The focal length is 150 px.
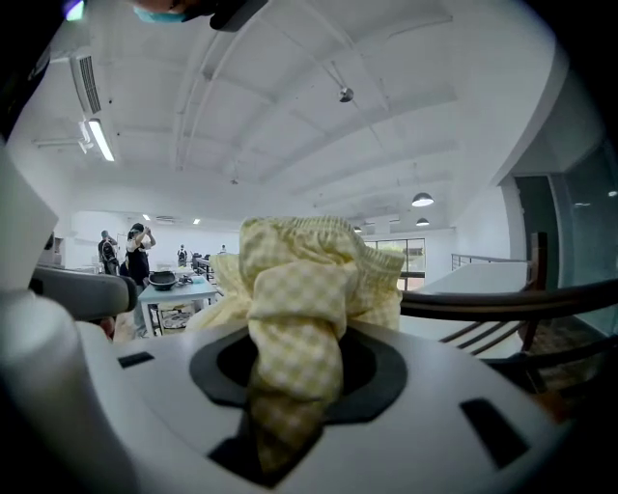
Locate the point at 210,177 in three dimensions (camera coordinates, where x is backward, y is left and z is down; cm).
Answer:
(-333.9, 247.1, -187.9)

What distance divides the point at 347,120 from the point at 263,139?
1741mm

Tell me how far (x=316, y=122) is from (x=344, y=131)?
0.639 meters

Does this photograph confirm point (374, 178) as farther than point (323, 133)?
Yes

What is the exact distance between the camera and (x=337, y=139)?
8.911 feet

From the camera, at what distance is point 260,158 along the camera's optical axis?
326.7 centimetres

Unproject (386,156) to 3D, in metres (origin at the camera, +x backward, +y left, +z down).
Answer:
(-3.031, -2.136, -2.266)

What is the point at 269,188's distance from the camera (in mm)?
4674

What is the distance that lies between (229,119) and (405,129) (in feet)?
11.188

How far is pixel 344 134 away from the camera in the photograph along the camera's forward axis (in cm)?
256.8

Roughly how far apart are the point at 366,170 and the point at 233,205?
394.2 cm

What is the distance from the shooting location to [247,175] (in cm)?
390.5

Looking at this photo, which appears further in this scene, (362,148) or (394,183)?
(394,183)

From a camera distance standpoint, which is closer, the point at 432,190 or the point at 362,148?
the point at 362,148

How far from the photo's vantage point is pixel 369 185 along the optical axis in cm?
434.3

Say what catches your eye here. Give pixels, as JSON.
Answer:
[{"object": "cloth", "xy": [295, 299]}]

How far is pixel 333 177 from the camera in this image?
4.116 m

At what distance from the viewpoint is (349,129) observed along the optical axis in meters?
2.432
